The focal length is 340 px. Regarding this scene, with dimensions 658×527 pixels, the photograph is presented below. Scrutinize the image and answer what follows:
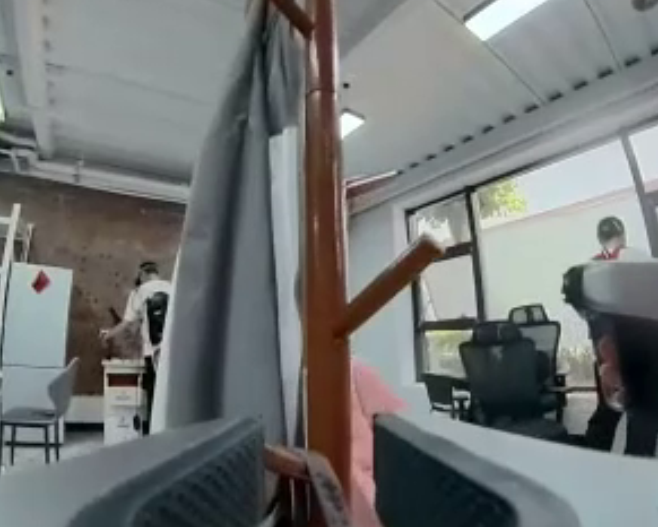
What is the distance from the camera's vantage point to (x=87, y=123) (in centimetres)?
264.0

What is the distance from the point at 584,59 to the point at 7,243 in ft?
15.807

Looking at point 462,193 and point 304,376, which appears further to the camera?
point 462,193

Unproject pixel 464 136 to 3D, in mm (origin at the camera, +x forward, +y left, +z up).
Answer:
(3269, -1406, 1308)

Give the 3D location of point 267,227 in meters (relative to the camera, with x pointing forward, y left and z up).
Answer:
(0.273, 0.050, 0.029)

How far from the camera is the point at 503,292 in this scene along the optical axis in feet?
11.058

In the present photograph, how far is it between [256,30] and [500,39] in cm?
244.7

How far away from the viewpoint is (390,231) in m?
4.391

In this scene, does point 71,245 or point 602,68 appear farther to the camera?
point 71,245

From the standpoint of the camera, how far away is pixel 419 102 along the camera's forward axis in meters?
2.736

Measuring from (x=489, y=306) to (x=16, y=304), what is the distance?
14.461 feet

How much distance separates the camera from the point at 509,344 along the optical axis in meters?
2.246

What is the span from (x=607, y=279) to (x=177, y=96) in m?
3.031

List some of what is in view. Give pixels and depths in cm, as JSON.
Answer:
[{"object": "coat stand", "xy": [322, 109], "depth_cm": 27.4}]

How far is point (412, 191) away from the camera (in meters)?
4.071

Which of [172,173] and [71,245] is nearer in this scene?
[71,245]

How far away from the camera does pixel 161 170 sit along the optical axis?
145.62 inches

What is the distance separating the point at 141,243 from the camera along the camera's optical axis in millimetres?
3435
